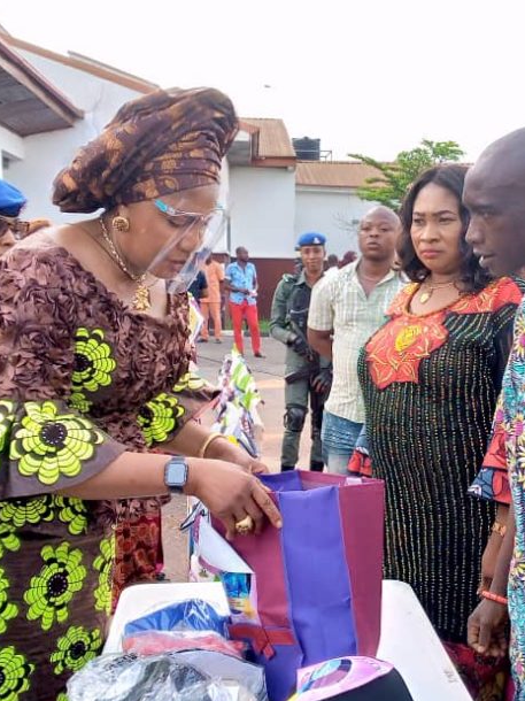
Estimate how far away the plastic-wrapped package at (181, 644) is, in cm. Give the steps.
Opposite edges: (122, 641), (236, 644)
Actual size ≈ 22.7 cm
Size in pixels = √((236 − 122)² + (644 − 641)²) = 114 px
Focal length ≈ 810 px
Distance from the camera = focal length × actual size ÷ size in pixels = 810 × 22.7 ÷ 114 = 161.3 cm
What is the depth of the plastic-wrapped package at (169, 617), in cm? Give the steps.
Opposite edges: (125, 625), (228, 626)
Actual size ≈ 22.8 cm
Size in pixels = √((228 − 125)² + (626 − 625)²) = 103 px
Distance from the camera = focal length × actual size ÷ size in pixels = 810 × 22.8 ÷ 103 = 179.3 cm
